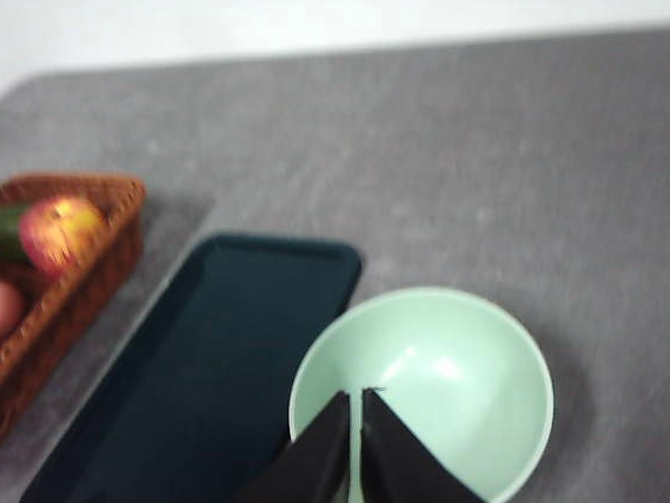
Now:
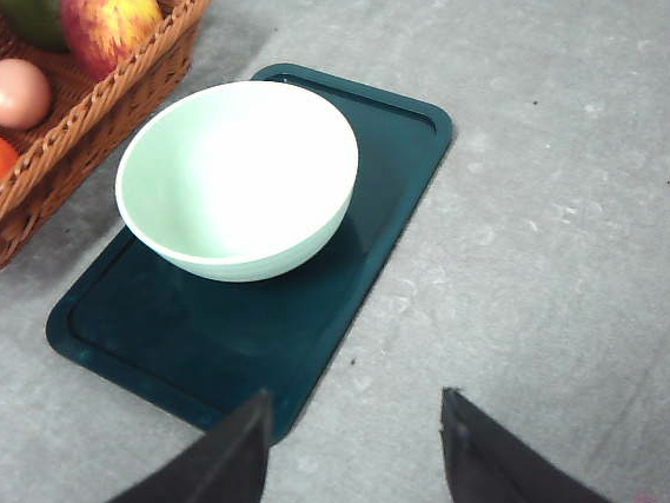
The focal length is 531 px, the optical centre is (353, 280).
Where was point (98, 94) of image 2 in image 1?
[46, 301]
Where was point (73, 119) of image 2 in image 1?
[26, 327]
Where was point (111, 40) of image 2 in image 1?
[61, 253]
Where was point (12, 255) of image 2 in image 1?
out of view
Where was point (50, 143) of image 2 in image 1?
[7, 352]
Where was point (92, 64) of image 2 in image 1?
[49, 273]
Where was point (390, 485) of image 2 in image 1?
out of view
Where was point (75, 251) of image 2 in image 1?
[44, 438]
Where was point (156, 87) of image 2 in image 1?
[108, 278]
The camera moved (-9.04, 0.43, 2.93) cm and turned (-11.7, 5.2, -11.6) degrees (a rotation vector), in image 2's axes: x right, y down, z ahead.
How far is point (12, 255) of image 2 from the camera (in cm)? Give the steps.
Match in image 1: out of view, so can't triangulate
Depth ≈ 34.8 cm
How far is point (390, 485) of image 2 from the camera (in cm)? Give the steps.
Match in image 1: out of view, so can't triangulate
Depth ≈ 26.6 cm
